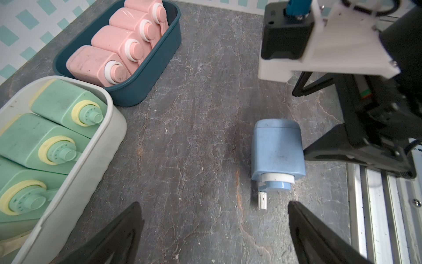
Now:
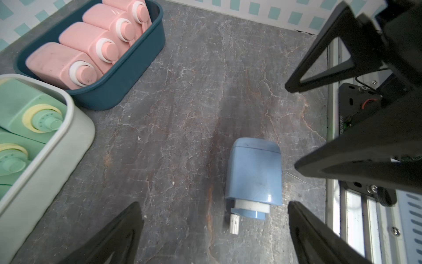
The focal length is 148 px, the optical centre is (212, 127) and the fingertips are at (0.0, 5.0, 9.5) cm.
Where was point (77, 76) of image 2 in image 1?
[111, 74]
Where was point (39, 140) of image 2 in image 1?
[82, 133]
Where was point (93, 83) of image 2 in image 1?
[125, 81]
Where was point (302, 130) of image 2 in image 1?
[319, 115]
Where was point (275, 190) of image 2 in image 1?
[298, 162]
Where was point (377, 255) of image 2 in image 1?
[400, 225]
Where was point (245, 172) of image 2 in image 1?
[268, 148]
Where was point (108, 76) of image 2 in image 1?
[138, 74]
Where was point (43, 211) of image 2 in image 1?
[90, 197]
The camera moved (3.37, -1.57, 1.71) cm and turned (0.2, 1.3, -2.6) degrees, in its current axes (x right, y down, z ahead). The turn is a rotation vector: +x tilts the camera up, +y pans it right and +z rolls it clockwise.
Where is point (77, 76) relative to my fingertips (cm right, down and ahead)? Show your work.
Match in image 1: (111, 74)
Lens distortion: small
Without the rotation = (111, 74) rotated by (-0.2, -1.3, 2.6) degrees = (109, 69)
Parallax in x = 109 - 77 = 32 px
Pixels from centre = 109 - 212 = -103 px
Depth = (focal length · move right - pixels from centre · move ahead) / parallax = (148 · 3.37 - (-103) · 1.71) / 32 = (498.76 - (-176.13)) / 32 = 674.89 / 32 = 21.1 cm
Right of the camera ≈ -19.4 cm
Down from the camera ≈ -6.9 cm
From the fingertips = (right, down, depth) - fingertips = (-19.4, -6.9, 21.1) - (0.0, 5.0, 9.5) = (-19.4, -11.9, 11.6) cm
Would closing now pinch that exact spot? no
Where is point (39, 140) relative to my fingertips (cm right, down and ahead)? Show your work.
Match in image 1: (82, 133)
Lens distortion: small
Without the rotation = (82, 133) rotated by (-0.2, -1.3, 2.6) degrees = (76, 128)
Parallax in x = 76 - 39 = 37 px
Pixels from centre = 76 - 212 = -136 px
Depth = (focal length · move right - pixels from centre · move ahead) / parallax = (148 · 3.37 - (-136) · 1.71) / 37 = (498.76 - (-232.56)) / 37 = 731.32 / 37 = 19.8 cm
Right of the camera ≈ -23.3 cm
Down from the camera ≈ 1.6 cm
From the fingertips = (right, down, depth) - fingertips = (-23.3, 1.6, 19.8) - (0.0, 5.0, 9.5) = (-23.3, -3.4, 10.3) cm
Would closing now pinch that exact spot? no
